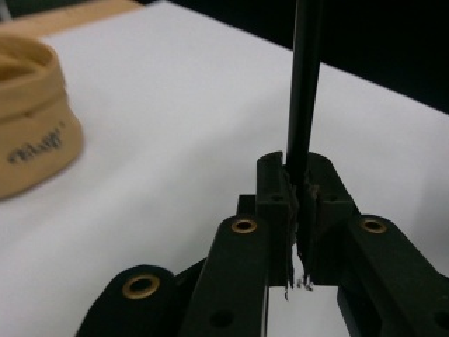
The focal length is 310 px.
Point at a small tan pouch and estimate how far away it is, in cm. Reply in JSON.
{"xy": [23, 135], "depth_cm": 18.3}
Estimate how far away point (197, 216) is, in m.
0.22
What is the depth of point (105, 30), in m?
0.39
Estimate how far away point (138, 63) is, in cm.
34.7
